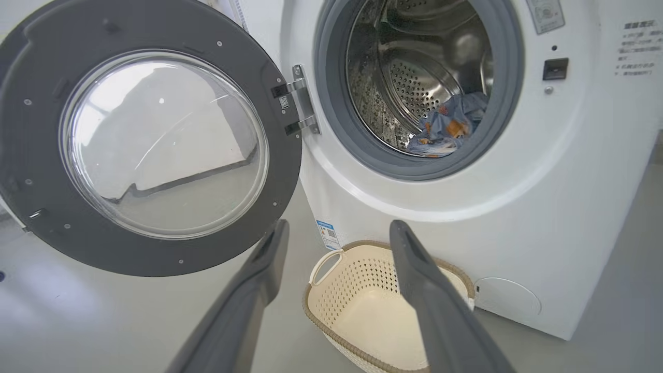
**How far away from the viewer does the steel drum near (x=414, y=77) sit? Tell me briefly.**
Looks like 626 millimeters.

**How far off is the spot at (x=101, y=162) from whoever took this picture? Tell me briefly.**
I'd say 334 millimeters.

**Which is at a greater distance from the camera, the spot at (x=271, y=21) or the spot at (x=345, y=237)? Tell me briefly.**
That's the spot at (x=345, y=237).

